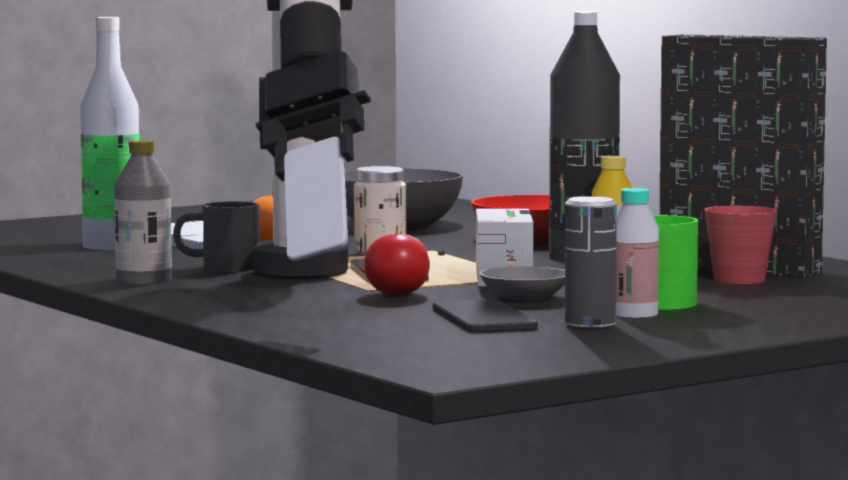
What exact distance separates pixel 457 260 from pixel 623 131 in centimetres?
45.5

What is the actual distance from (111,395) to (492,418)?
69.52 inches

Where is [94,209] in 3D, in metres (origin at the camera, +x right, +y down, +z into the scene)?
(-0.430, -0.040, 2.932)

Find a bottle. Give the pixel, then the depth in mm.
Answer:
[105,136], 2916 mm

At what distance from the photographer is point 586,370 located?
2.11 metres

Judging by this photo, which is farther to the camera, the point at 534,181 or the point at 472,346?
the point at 534,181

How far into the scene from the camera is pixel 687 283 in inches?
96.95

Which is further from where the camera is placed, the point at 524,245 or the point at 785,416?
the point at 785,416

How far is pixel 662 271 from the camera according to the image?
2.45 metres

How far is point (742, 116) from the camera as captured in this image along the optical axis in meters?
2.70

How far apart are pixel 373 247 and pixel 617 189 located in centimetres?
35.0

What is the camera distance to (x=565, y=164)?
9.175 ft

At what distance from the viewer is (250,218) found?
8.995 ft

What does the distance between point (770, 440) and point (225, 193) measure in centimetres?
225.2

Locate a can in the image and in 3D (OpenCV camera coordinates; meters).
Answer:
[590,263], at (0.171, 0.024, 2.313)

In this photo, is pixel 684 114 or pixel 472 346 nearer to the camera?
pixel 472 346

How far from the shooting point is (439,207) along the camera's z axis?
3097 mm

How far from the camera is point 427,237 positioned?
3.05m

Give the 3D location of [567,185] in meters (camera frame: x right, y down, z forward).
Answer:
(0.179, -0.068, 2.798)
